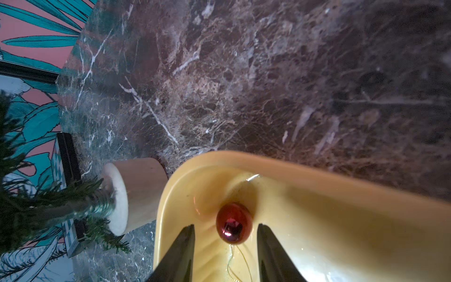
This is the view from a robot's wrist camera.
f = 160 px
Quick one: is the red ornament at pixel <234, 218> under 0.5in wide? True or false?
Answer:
false
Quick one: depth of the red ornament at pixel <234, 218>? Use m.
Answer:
~0.116m
